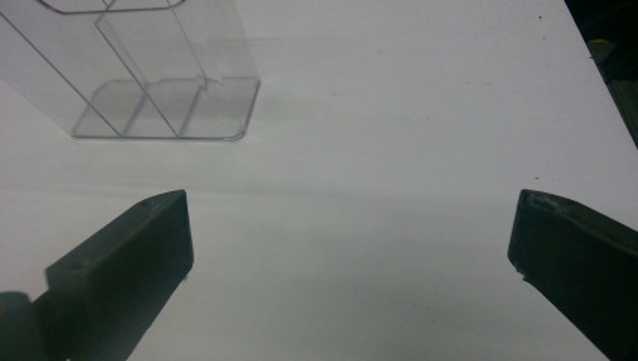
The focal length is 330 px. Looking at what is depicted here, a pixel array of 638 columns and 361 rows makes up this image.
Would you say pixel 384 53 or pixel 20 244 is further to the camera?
pixel 384 53

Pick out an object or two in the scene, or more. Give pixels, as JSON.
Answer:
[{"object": "clear plastic divided organiser box", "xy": [151, 91]}]

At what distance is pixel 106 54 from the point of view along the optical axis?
165mm

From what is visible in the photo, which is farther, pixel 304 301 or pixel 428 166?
pixel 428 166

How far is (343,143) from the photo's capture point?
0.20 meters

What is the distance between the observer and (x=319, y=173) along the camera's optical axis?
0.19 metres

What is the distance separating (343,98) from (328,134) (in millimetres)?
32

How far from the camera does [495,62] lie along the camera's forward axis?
22.0cm

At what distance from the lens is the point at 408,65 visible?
0.23 metres

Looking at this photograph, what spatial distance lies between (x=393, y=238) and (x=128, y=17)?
0.16 meters

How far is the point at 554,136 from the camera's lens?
0.599ft

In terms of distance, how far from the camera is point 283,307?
5.85 inches

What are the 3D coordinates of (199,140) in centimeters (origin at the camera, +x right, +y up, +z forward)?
(-7.7, 2.5, 21.0)

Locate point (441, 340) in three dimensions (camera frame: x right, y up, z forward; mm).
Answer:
(51, -67, 135)

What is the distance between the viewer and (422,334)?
13.7 cm

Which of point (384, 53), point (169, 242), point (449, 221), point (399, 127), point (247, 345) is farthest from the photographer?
point (384, 53)

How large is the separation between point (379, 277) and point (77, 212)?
17.5 centimetres

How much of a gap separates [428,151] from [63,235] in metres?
0.21
